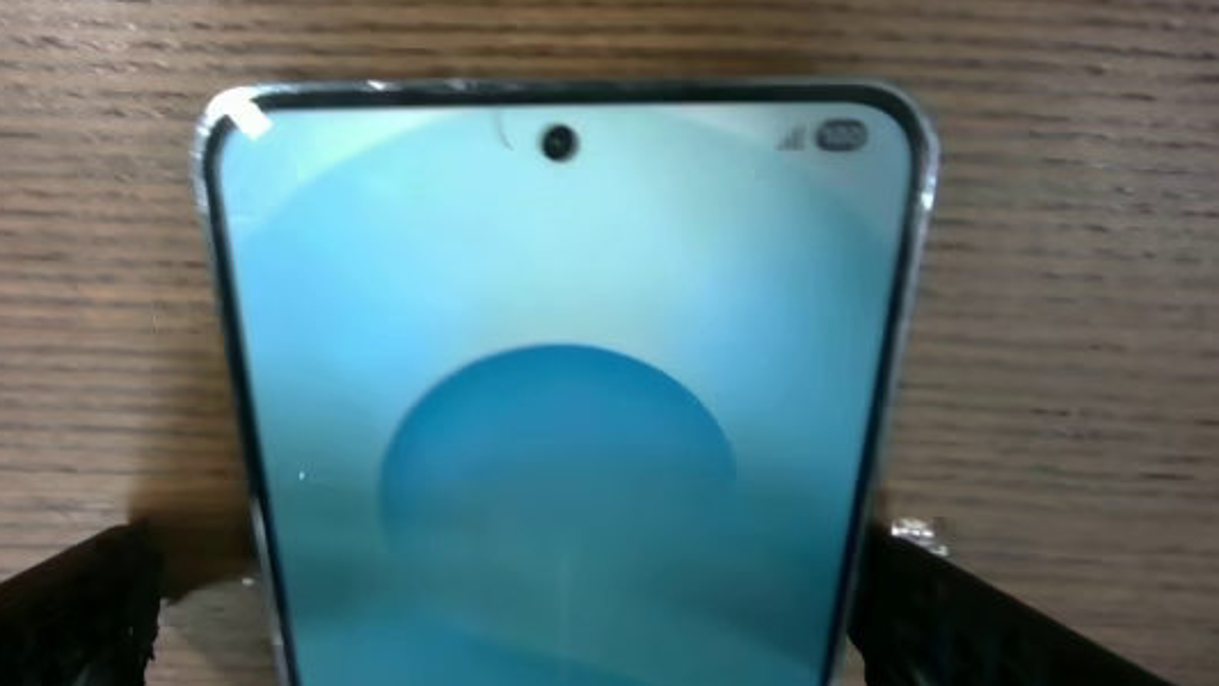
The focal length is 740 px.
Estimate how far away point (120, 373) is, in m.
0.088
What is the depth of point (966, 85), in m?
0.077
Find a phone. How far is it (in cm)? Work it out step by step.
Pixel: (566, 280)
Endpoints: (236, 399), (888, 399)
Apparent span = 888 - 236 = 652 px
True span ≈ 7.1 cm
Distance = focal length × true span / apparent span = 740 × 7.1 / 652 = 8.1 cm
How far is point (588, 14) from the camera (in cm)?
7.4
